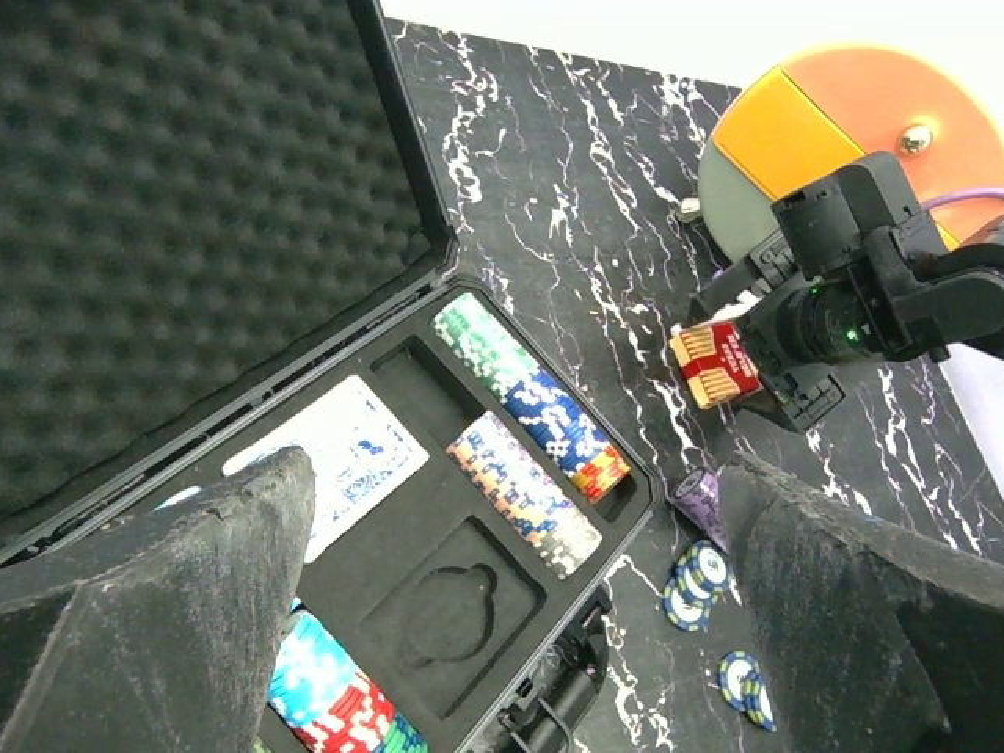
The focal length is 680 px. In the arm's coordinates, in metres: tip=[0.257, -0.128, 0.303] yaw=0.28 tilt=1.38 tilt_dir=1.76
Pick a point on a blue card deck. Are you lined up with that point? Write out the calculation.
Blue card deck: at (328, 454)
Going straight down, the gripper lands at: (318, 613)
Offset right in the image ≈ -0.008 m
Offset up in the image ≈ 0.082 m
Image right, in the arm's axes = (cos(yaw), sin(yaw)) = (cos(0.28), sin(0.28)) = (0.961, 0.276)
Image up, in the arm's axes = (-sin(yaw), cos(yaw)) = (-0.276, 0.961)
Move = offset right × image right + offset up × image up = -0.008 × (0.961, 0.276) + 0.082 × (-0.276, 0.961) = (-0.030, 0.077) m
Target = tip + move = (0.257, -0.128) + (-0.030, 0.077) = (0.227, -0.051) m
Length of the move = √((-0.030)² + 0.077²) = 0.083 m
Lined up (within 0.02 m)? 0.083 ≥ 0.02, so no
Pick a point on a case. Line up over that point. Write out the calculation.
Case: at (154, 236)
Going straight down, the gripper lands at: (318, 613)
Offset right in the image ≈ -0.113 m
Offset up in the image ≈ 0.169 m
Image right, in the arm's axes = (cos(yaw), sin(yaw)) = (cos(0.28), sin(0.28)) = (0.961, 0.276)
Image up, in the arm's axes = (-sin(yaw), cos(yaw)) = (-0.276, 0.961)
Move = offset right × image right + offset up × image up = -0.113 × (0.961, 0.276) + 0.169 × (-0.276, 0.961) = (-0.155, 0.131) m
Target = tip + move = (0.257, -0.128) + (-0.155, 0.131) = (0.102, 0.003) m
Length of the move = √((-0.155)² + 0.131²) = 0.203 m
Lined up before the move (within 0.02 m)? 0.203 ≥ 0.02, so no
